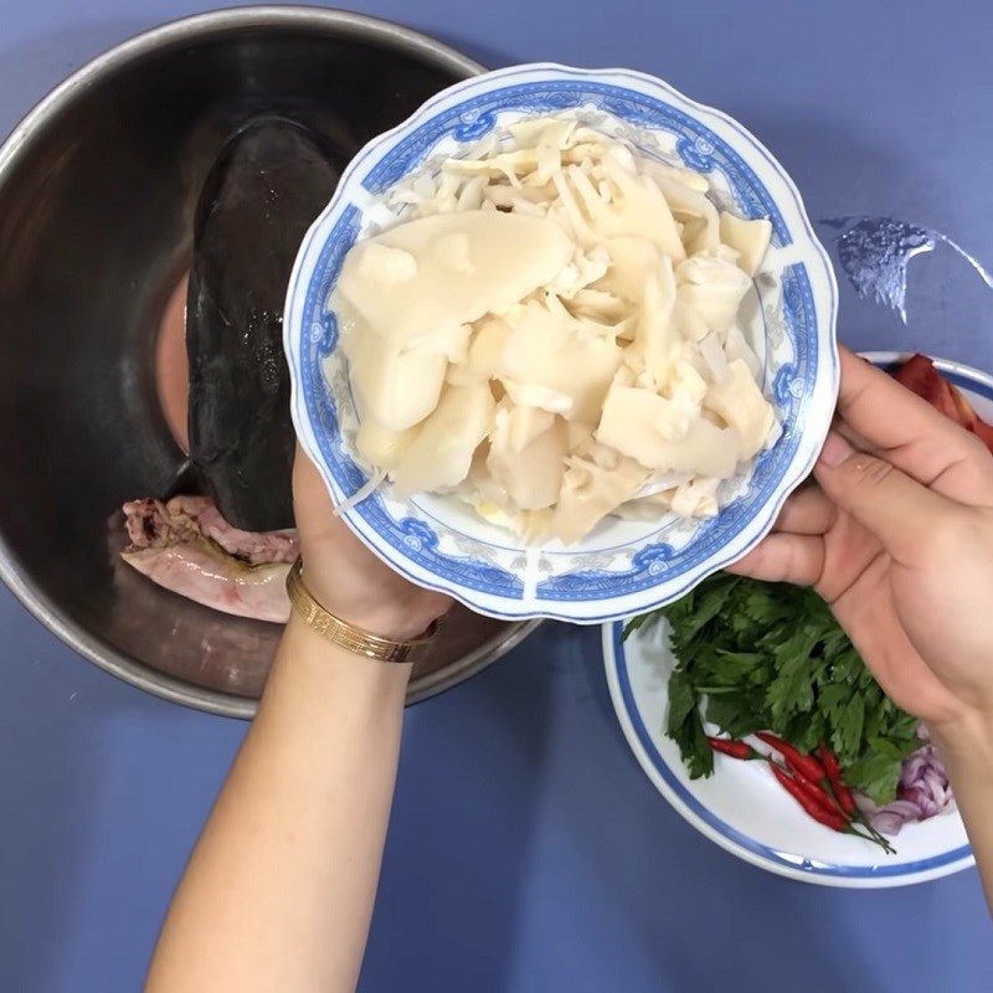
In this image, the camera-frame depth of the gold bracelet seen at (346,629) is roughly 58.8 cm.
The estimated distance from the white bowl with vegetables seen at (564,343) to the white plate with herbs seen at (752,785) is 27.2 cm.
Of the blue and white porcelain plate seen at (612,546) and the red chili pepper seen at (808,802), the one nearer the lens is the blue and white porcelain plate.
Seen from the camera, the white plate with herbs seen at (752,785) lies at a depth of 67.2 cm.
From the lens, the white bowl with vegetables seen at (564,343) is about 49.6 cm away.
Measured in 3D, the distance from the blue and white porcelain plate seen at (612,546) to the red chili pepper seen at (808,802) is 20.3 cm.
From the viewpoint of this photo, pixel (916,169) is 68.9 cm away.
